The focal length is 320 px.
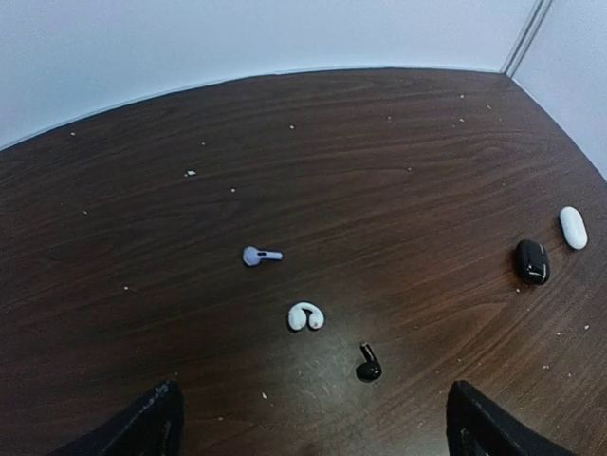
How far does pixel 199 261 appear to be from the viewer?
0.904 ft

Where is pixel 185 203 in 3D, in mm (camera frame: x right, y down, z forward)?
(-128, -35, 306)

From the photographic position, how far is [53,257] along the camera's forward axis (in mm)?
254

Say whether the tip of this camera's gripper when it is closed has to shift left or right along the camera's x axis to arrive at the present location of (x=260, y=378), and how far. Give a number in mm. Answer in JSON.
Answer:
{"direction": "left", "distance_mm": 41}

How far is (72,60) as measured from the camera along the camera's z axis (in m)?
0.307

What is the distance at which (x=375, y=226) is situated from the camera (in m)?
0.319

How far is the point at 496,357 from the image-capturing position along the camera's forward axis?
257 millimetres

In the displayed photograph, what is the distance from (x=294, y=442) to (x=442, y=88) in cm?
57.4

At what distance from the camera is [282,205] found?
0.318 meters

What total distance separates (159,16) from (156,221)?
285 millimetres

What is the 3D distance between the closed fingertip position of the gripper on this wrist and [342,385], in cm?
15.7

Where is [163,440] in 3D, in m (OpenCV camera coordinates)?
(-0.046, 0.063, 0.079)

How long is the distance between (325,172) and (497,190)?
0.775 ft

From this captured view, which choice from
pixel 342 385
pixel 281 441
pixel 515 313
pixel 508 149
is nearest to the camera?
pixel 281 441

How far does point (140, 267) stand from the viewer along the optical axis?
265 millimetres

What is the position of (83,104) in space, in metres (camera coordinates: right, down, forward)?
(-0.341, -0.199, 0.367)

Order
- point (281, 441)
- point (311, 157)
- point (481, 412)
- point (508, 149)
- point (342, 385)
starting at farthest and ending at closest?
1. point (508, 149)
2. point (311, 157)
3. point (342, 385)
4. point (281, 441)
5. point (481, 412)

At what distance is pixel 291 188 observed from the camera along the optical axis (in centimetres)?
33.2

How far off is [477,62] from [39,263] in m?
0.875

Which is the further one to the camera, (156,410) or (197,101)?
(197,101)

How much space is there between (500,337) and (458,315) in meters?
0.053

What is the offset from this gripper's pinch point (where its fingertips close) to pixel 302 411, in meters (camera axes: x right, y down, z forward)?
(-0.008, 0.080, 0.127)

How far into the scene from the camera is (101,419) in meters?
0.189

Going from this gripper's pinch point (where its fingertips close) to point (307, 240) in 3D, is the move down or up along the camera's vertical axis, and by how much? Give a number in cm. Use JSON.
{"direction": "up", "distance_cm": 5.0}

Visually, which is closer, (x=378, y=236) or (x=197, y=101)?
(x=378, y=236)

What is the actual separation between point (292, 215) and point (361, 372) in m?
0.161

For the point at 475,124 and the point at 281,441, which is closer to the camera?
the point at 281,441
